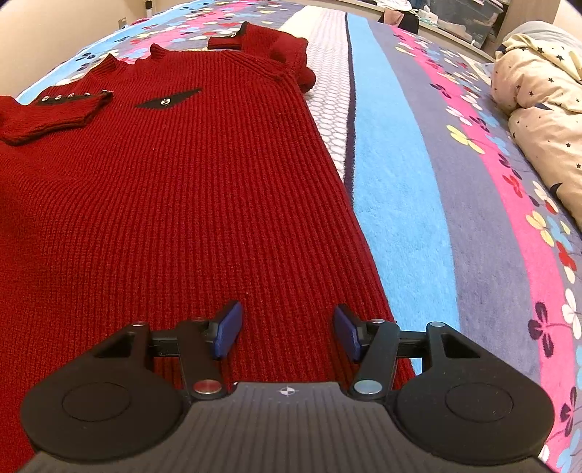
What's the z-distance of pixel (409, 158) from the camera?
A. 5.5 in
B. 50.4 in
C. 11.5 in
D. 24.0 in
C
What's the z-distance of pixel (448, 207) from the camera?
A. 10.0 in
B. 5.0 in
A
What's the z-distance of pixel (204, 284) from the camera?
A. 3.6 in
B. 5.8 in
B
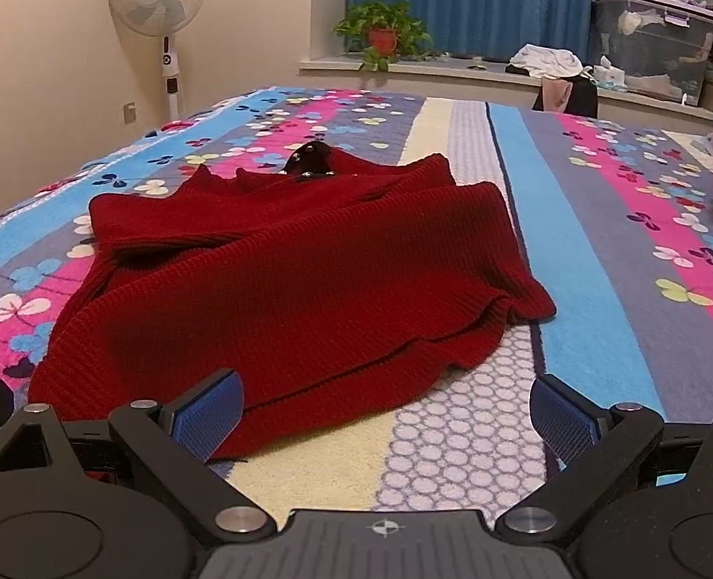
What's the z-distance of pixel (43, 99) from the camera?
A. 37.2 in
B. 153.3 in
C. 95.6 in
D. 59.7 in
D
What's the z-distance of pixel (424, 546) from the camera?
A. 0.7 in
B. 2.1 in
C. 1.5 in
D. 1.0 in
B
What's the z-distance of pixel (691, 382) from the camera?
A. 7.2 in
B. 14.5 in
B
